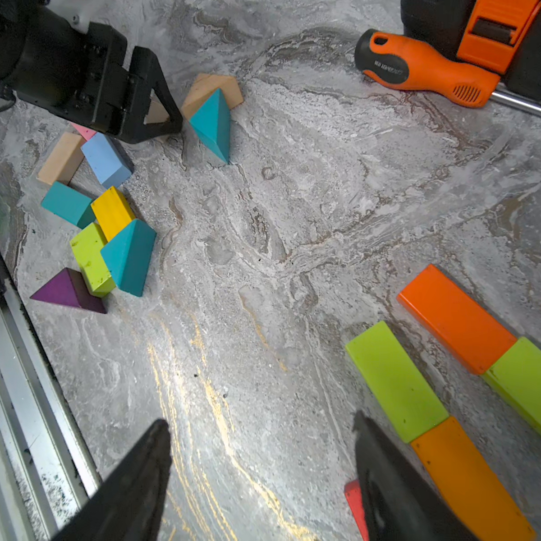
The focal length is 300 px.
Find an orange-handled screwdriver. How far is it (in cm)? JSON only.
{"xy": [399, 61], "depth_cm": 23.4}
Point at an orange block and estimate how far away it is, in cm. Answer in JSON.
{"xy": [450, 314], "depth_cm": 18.5}
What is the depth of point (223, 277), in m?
0.246
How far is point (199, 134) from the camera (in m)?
0.273
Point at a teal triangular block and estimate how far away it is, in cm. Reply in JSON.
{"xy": [126, 252], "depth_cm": 24.4}
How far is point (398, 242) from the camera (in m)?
0.221
